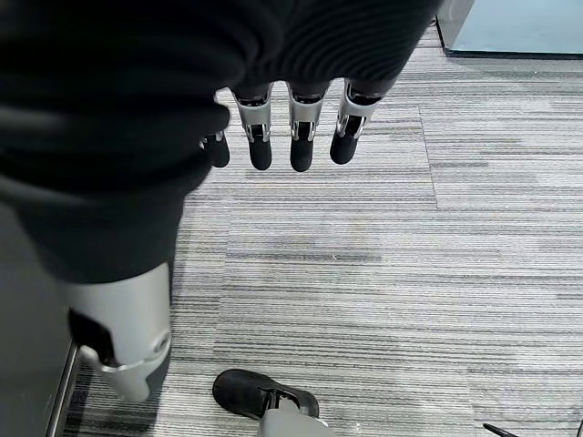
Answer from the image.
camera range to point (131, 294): 0.070 m
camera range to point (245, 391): 0.470 m
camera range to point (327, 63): 0.077 m
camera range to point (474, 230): 0.599 m
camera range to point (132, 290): 0.070 m
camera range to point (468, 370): 0.508 m
